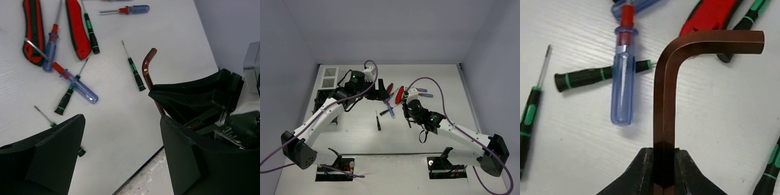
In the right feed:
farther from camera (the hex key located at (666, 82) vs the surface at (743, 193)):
surface at (743, 193)
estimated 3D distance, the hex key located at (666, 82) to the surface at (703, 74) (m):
0.185
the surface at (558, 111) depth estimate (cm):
32.0
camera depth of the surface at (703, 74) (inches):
12.3
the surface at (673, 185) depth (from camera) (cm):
13.7
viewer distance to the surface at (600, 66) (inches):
12.8
